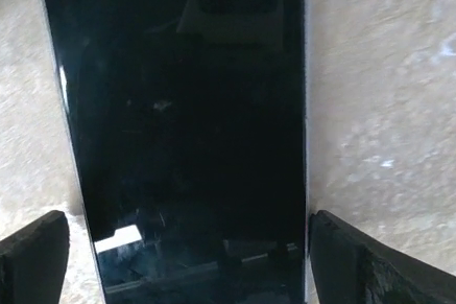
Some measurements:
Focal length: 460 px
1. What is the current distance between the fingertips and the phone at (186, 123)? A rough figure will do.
3 cm from the fingertips.
